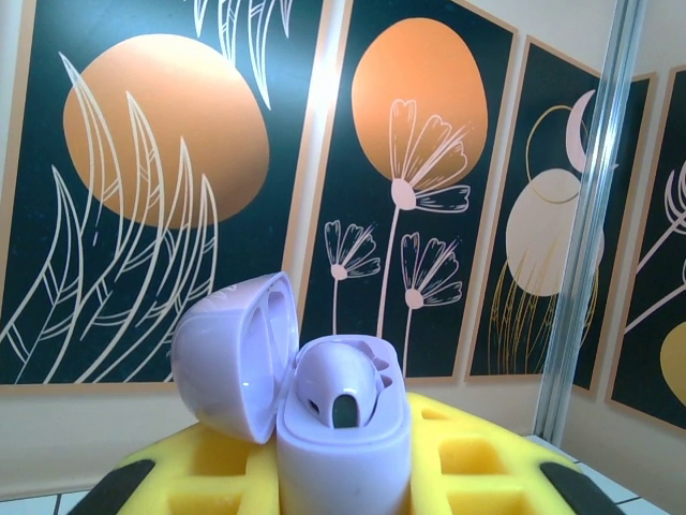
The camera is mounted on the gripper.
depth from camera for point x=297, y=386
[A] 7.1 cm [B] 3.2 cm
A
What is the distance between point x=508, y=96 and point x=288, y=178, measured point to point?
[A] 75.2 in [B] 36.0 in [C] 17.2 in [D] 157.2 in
C
